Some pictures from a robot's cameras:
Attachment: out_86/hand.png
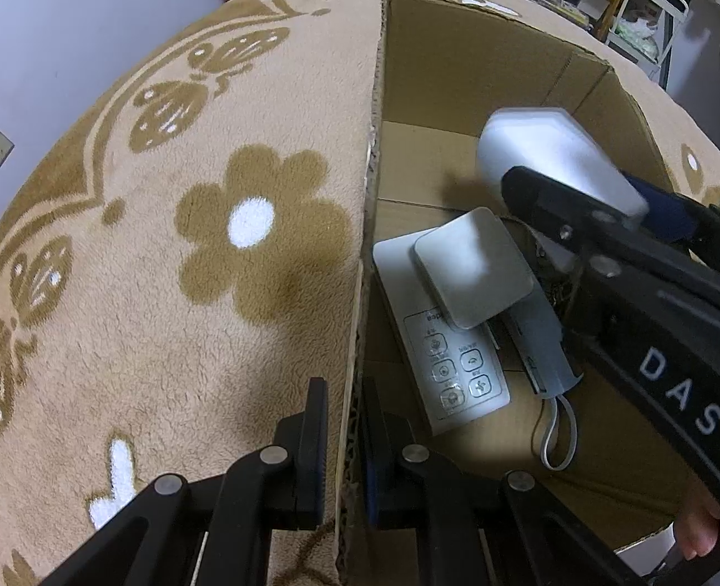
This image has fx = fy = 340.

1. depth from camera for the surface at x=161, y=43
About 29.4 centimetres from the camera.
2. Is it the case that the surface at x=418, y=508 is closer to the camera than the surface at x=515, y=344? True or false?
True.
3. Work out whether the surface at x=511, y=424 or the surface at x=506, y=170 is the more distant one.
Looks like the surface at x=511, y=424.
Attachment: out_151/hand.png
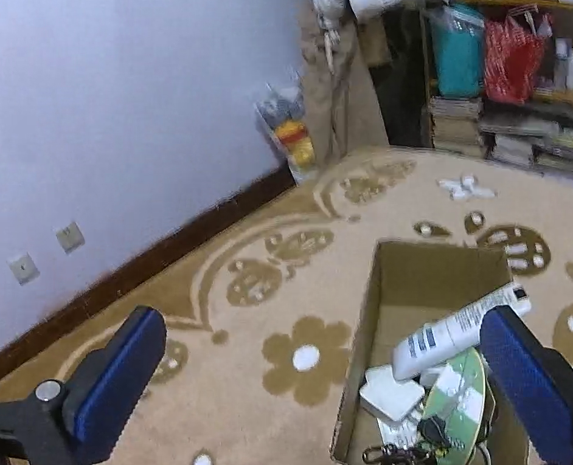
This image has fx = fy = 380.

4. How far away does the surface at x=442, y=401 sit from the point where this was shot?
The surface at x=442, y=401 sits about 29.1 centimetres away.
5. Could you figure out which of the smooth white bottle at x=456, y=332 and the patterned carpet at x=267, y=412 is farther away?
That would be the patterned carpet.
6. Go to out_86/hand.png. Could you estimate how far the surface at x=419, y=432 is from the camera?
17.1 centimetres, roughly.
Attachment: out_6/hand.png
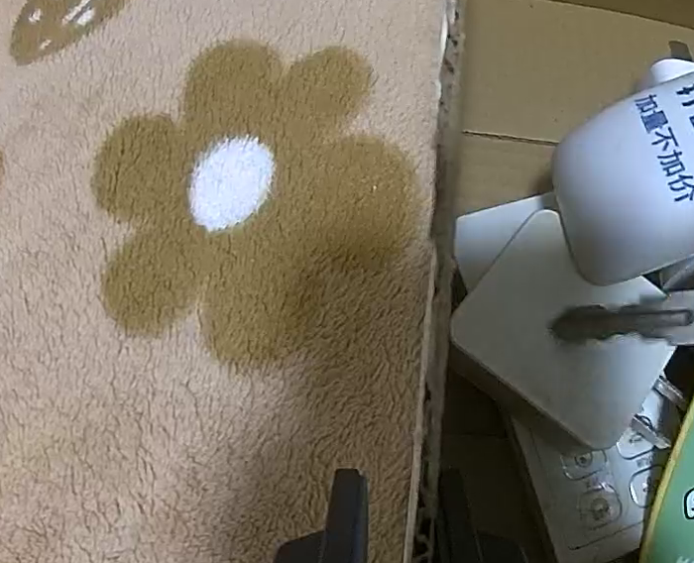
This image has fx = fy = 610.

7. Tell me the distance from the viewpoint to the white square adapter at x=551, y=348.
Depth: 13.6 centimetres.
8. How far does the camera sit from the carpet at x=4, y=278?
I'd say 20.3 centimetres.
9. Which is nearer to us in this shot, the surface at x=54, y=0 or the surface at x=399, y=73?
The nearer one is the surface at x=399, y=73.
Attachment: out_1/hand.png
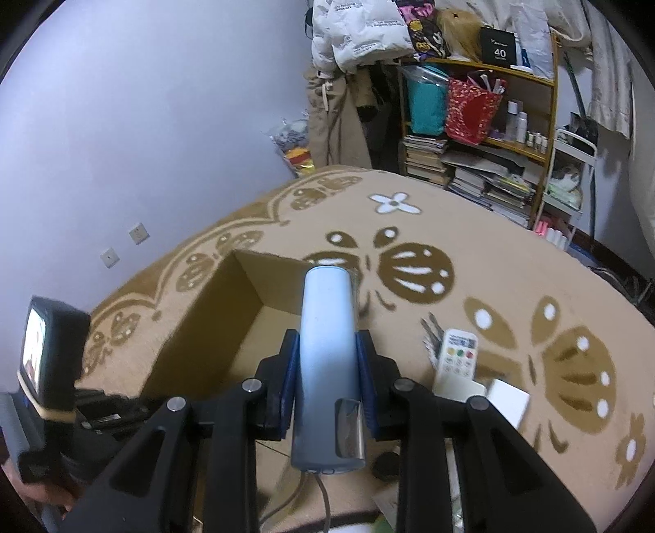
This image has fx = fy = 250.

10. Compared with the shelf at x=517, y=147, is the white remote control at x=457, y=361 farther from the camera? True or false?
False.
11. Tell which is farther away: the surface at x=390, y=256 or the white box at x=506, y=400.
Probably the surface at x=390, y=256.
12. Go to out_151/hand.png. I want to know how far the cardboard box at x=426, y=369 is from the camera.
30.9 centimetres, roughly.
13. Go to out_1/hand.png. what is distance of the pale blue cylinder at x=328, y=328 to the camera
The depth is 11.0 centimetres.
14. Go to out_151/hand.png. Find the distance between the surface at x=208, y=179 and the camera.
139.7 centimetres from the camera.
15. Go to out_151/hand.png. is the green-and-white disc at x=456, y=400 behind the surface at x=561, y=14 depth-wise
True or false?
False.
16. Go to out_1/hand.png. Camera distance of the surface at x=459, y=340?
Approximately 23.3 centimetres.
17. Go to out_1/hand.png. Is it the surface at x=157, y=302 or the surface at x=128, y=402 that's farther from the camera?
The surface at x=157, y=302 is further away.
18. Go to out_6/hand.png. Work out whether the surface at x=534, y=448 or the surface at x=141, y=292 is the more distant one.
The surface at x=141, y=292 sits farther back.
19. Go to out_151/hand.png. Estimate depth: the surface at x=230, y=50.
127.7 centimetres from the camera.
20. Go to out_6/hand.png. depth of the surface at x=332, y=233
19.1 centimetres.
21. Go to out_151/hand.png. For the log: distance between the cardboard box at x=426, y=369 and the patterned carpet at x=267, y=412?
Close to 17.0 centimetres.
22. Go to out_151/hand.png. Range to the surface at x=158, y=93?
I'd say 116.5 centimetres.
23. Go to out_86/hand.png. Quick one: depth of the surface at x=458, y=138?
Estimated at 22.5 centimetres.
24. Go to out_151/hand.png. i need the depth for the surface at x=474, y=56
It's about 100.2 centimetres away.
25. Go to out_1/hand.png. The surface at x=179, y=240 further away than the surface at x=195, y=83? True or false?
True.
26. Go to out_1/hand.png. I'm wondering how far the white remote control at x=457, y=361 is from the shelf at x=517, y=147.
Approximately 97.3 centimetres.
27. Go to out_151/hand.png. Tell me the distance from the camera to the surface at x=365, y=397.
I'd estimate 32.4 centimetres.
